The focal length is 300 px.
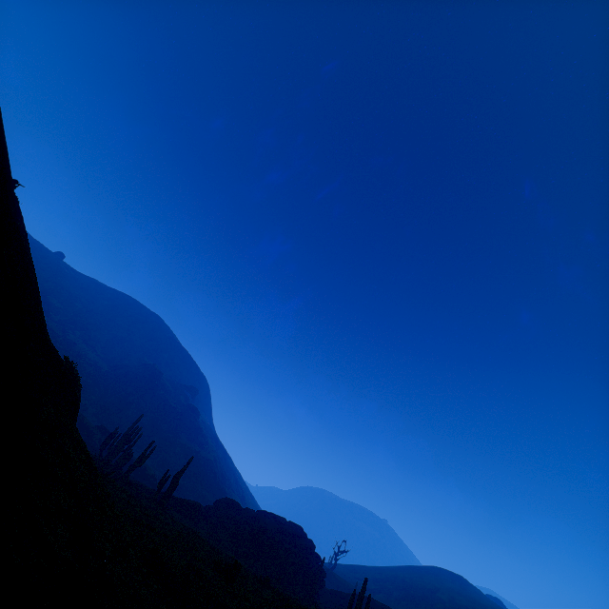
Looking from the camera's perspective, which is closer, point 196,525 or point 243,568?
point 243,568

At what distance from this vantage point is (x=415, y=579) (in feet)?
229

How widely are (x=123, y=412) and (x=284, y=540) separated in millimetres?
46958

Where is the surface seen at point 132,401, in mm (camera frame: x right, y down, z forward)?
(-37404, 21033, 66312)

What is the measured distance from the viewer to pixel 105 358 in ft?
257

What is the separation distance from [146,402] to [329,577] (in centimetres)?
5114

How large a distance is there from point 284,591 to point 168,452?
4802 centimetres

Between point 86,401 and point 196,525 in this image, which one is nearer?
point 196,525

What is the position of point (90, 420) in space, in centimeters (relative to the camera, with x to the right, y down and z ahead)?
(-3749, 2029, 5344)

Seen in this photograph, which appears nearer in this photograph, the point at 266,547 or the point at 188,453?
the point at 266,547

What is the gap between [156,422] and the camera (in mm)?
65812

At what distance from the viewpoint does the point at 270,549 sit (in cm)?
2919

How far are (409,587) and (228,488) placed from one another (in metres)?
44.1

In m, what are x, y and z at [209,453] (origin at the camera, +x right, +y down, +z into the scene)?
(-22.52, 35.43, 72.44)

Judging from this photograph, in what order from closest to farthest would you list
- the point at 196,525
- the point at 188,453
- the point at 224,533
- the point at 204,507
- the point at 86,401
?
the point at 196,525, the point at 224,533, the point at 204,507, the point at 86,401, the point at 188,453

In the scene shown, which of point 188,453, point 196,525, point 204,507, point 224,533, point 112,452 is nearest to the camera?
point 196,525

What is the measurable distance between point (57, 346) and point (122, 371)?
15.4 meters

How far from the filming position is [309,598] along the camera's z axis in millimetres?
25938

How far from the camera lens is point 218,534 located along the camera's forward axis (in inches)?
1170

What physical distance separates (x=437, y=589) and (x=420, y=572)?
1148cm

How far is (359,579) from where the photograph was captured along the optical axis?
68.3 m

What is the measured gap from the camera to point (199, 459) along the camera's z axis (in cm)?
6506

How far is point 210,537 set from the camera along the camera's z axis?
1024 inches
